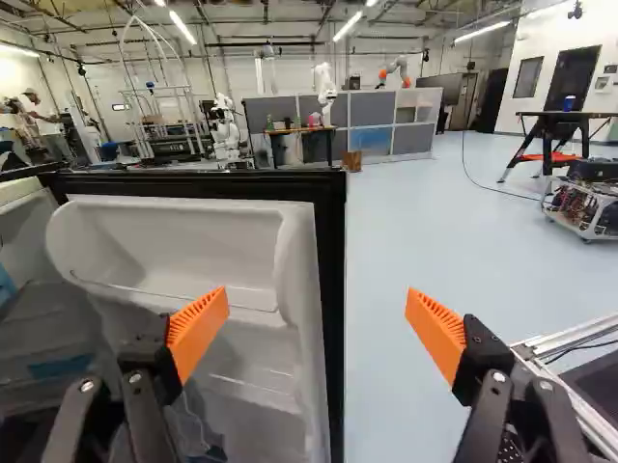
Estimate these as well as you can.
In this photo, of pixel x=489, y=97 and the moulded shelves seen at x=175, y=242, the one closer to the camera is the moulded shelves seen at x=175, y=242.
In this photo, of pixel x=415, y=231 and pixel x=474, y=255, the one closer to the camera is pixel x=474, y=255.
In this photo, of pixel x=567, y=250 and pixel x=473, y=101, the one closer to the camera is pixel x=567, y=250.
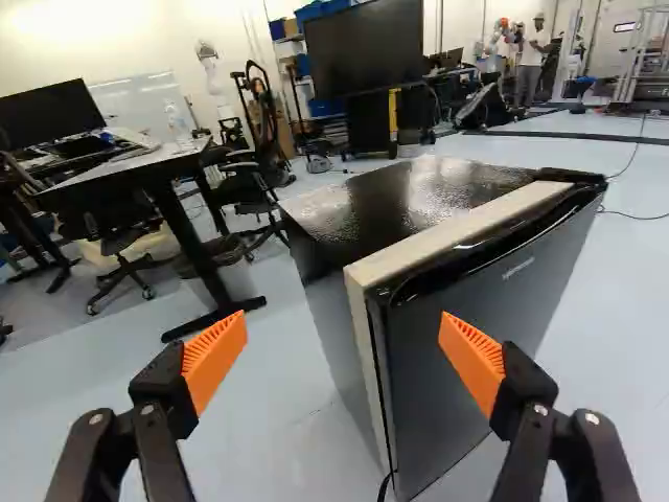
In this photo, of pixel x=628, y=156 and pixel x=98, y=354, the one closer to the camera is pixel x=98, y=354.
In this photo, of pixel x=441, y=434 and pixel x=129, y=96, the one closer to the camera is pixel x=441, y=434.
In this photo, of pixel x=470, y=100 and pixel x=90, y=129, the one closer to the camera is pixel x=90, y=129.
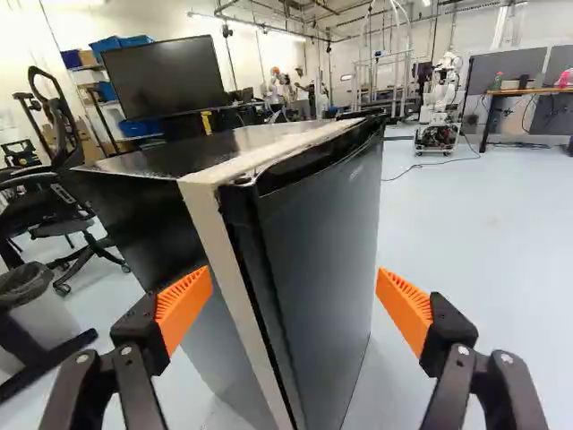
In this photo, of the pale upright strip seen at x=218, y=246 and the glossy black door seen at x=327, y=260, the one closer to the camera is the pale upright strip.
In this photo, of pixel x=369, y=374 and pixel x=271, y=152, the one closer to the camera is pixel x=271, y=152.
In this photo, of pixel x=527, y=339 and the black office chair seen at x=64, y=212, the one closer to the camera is pixel x=527, y=339.
